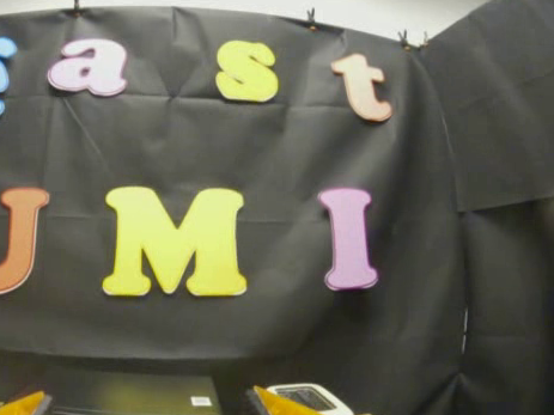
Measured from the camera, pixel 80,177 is 893mm away.
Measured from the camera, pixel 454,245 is 1141mm away.
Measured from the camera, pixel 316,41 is 1280mm away.
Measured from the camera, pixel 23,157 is 857mm away.
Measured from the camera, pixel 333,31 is 1320mm away.
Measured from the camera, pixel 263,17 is 1244mm away.
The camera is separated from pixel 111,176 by 921mm.
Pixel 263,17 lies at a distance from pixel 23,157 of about 965mm.
